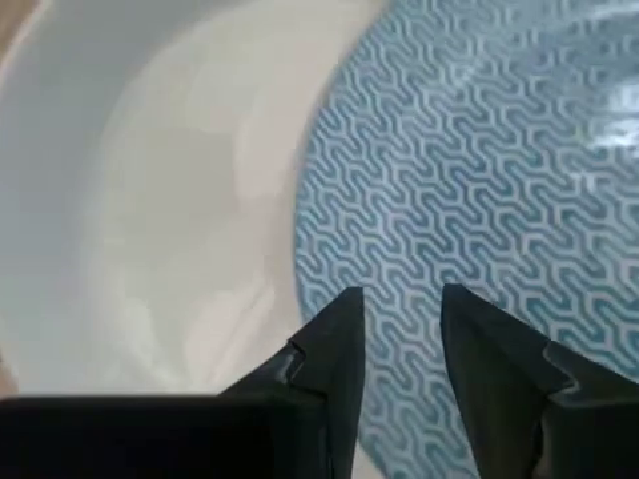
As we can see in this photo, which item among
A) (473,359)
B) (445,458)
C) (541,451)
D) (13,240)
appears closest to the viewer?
(541,451)

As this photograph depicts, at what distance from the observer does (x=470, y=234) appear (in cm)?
12.3

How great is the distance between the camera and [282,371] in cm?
6.5

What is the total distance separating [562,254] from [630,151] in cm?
3.5

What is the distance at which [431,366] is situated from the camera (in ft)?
0.377

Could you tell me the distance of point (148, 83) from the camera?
5.93 inches

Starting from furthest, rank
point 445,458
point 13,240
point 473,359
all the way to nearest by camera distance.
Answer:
point 13,240 > point 445,458 > point 473,359

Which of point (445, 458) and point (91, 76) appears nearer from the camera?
point (445, 458)

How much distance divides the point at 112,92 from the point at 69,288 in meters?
0.069

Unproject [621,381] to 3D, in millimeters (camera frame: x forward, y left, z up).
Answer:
(58, -43, -20)

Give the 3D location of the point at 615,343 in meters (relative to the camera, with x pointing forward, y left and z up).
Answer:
(0.112, -0.081, -0.029)

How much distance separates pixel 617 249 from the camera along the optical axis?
0.113 meters

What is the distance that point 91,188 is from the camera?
5.95 inches

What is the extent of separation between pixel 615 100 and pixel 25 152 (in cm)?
17.8

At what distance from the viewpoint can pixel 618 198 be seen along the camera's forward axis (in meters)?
0.115

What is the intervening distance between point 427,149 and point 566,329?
6.5 cm

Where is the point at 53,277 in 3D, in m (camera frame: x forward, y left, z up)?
(0.155, 0.090, -0.013)

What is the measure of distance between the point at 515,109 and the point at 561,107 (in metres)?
0.013

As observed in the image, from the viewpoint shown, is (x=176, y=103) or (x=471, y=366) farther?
(x=176, y=103)

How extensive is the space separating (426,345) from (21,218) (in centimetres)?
13.1

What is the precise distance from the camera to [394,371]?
116mm

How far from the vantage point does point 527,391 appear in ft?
0.196

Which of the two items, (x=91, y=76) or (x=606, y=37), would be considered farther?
(x=91, y=76)
